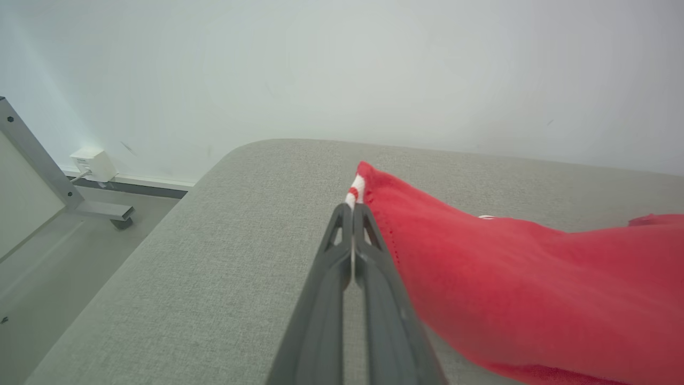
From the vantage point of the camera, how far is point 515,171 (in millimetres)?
344

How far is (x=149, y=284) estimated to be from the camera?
0.230 meters

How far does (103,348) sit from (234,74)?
20.80 inches

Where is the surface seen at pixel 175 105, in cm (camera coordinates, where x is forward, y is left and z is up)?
(60.9, 40.7, 23.9)

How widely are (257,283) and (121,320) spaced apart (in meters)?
0.117

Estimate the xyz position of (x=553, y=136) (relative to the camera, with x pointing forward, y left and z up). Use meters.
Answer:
(0.516, -0.432, 0.138)

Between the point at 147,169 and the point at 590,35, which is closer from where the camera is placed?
the point at 590,35

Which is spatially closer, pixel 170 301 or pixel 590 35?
pixel 170 301

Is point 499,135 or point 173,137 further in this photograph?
point 173,137

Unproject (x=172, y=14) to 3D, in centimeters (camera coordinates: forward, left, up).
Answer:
(48.9, 33.9, 37.5)

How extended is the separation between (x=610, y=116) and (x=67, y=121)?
4.332ft

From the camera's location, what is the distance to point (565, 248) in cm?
21.3

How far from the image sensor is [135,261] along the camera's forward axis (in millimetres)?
255

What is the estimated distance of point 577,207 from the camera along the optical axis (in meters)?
0.285

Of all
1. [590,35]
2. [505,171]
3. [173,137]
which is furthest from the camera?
[173,137]

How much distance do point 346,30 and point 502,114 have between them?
13.53 inches

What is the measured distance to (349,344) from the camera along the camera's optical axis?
18.0 centimetres

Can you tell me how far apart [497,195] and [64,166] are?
1217 millimetres

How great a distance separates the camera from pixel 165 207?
2.540ft

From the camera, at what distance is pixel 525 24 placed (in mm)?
413

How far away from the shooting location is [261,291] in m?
0.216

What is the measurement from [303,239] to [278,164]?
0.501 ft

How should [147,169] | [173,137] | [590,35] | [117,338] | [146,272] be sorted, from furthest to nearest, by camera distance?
[147,169], [173,137], [590,35], [146,272], [117,338]
